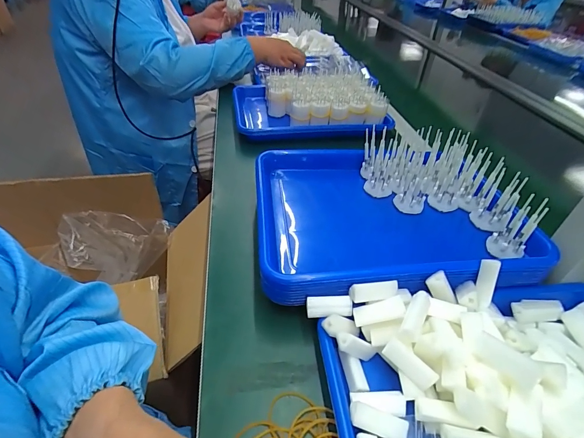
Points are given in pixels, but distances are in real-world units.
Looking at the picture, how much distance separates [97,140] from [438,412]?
1.128 meters

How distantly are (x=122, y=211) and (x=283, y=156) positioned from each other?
37.9 cm

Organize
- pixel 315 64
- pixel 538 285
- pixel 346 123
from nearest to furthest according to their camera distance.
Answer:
1. pixel 538 285
2. pixel 346 123
3. pixel 315 64

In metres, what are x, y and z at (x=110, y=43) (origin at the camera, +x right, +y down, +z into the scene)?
(-0.451, -0.436, 0.807)

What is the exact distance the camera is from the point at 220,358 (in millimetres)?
315

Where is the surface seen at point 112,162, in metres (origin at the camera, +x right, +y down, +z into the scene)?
(-0.585, -0.186, 1.060)

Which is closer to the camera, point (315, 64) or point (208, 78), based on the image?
point (208, 78)

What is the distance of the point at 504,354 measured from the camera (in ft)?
0.833

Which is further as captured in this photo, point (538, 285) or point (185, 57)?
point (185, 57)

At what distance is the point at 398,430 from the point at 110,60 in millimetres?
994

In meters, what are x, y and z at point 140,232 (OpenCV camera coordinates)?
(-0.318, 0.029, 0.680)

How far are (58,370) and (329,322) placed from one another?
0.706 ft

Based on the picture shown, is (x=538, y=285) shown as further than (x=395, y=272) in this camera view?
Yes

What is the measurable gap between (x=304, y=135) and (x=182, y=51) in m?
0.394

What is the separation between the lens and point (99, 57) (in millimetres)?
846

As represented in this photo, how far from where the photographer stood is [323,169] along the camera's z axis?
0.508 m

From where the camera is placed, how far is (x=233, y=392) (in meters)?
0.297

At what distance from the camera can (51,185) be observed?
608 mm

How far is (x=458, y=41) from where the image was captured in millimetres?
1995

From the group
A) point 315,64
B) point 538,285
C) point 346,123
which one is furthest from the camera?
point 315,64

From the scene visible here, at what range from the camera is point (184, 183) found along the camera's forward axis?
3.605 ft

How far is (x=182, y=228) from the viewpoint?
0.706 m

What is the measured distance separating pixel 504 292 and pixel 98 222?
0.695m
